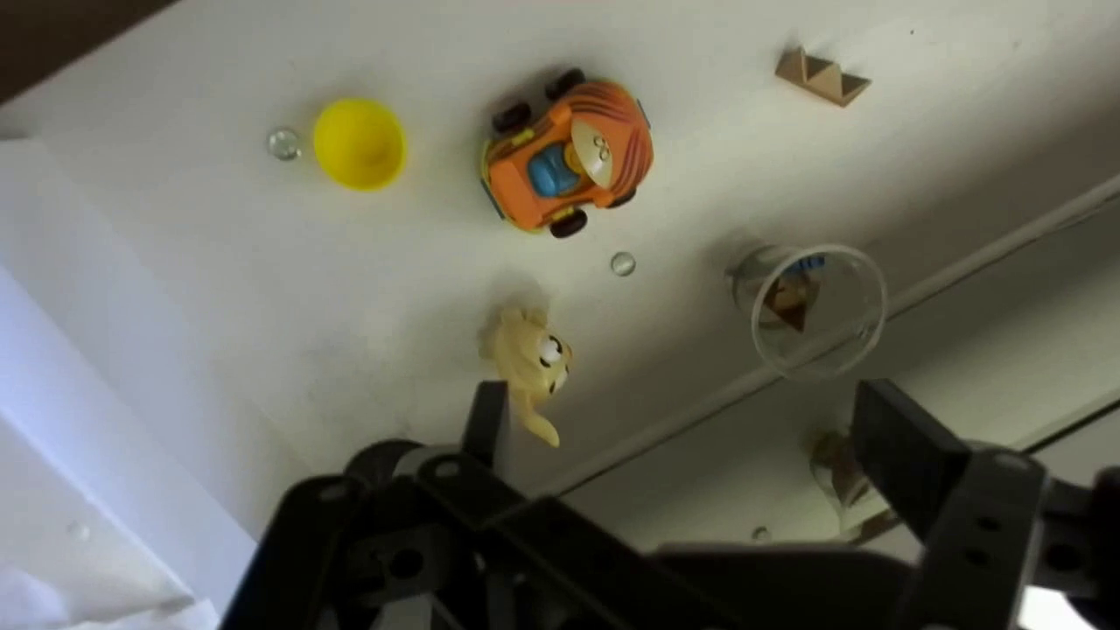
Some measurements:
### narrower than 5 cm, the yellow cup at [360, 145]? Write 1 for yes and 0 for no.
0

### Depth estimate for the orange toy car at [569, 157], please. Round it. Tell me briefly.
Close to 42 cm.

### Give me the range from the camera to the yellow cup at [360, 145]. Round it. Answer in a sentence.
That's 45 cm.

